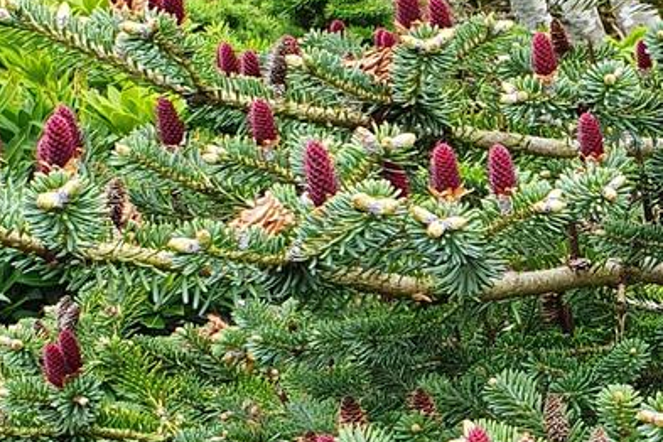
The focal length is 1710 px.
Question: What is the depth value of the immature cone @ column 319, row 172? Use feet.
Answer: 3.8 ft

Question: Range to pixel column 366, row 275? Use feet.
Answer: 4.1 ft

Question: what is distance between pixel column 368, row 81 and the immature cone @ column 319, row 172
Use feet.
Answer: 0.7 ft

Question: How far is pixel column 368, row 81 from me, looking through this camera? Use feet.
Answer: 4.5 ft

Question: Would pixel column 221, row 108 be more than 10 ft from the camera in this shot? True or false?
Answer: False

